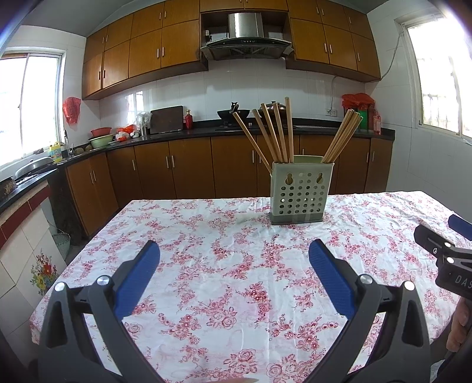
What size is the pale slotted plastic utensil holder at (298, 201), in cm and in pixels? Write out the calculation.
Physical span ≈ 15.2 cm
Opposite edges: (301, 223), (302, 155)
Span in the image = √((302 - 301)² + (223 - 155)²) = 68 px
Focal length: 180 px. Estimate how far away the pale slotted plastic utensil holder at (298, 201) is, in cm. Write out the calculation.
Depth = focal length · physical span / span in the image = 180 · 15.2 / 68 = 40.2 cm
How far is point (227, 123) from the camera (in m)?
1.65
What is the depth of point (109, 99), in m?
1.79
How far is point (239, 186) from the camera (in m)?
1.60
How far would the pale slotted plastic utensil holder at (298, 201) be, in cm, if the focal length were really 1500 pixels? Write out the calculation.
Depth = focal length · physical span / span in the image = 1500 · 15.2 / 68 = 335.3 cm
